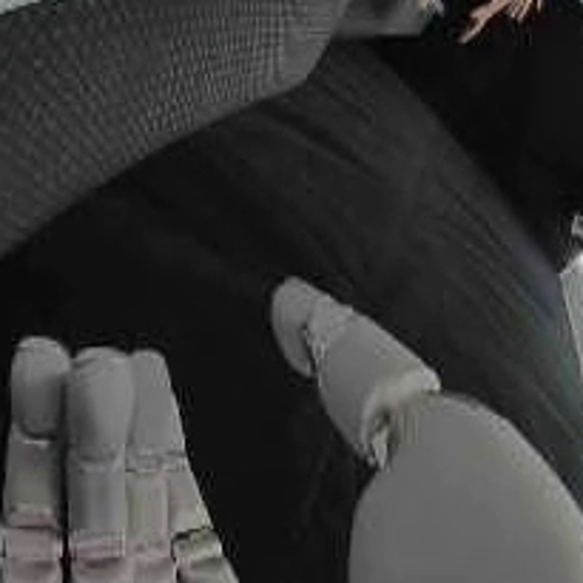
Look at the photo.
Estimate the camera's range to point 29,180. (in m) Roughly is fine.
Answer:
It's 0.23 m away.
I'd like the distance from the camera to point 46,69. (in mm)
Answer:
Close to 192 mm.
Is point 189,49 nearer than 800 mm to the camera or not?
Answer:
Yes
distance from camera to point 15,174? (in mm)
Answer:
Depth: 210 mm.
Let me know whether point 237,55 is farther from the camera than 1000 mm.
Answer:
No
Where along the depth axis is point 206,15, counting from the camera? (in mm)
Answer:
315 mm, roughly.
